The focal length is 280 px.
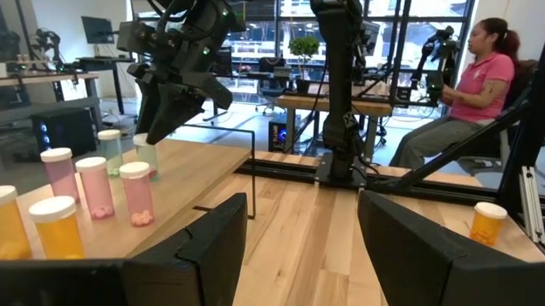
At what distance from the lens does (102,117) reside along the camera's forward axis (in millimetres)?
3834

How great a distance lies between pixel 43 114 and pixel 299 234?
3250mm

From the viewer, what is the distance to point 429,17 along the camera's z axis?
3.592 metres

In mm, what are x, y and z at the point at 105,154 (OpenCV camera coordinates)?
(-228, 2, 387)

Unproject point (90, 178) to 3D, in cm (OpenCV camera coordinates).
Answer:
(-18.4, 2.6, 28.6)

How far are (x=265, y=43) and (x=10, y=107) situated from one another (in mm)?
3086

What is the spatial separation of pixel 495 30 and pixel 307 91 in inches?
48.72

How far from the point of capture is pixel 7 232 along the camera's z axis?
22.4 cm

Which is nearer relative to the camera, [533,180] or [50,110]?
[533,180]

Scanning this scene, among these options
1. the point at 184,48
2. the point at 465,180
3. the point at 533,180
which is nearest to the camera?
the point at 184,48

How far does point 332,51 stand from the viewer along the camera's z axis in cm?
58.4

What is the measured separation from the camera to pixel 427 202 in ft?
2.088

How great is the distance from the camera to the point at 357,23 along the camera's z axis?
550 mm

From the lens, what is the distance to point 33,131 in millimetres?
2799

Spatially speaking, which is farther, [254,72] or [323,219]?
[254,72]

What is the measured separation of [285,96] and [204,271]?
210.3 centimetres

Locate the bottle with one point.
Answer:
(147, 161)

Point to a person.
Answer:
[483,83]

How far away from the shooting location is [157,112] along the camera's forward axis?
35.5 centimetres
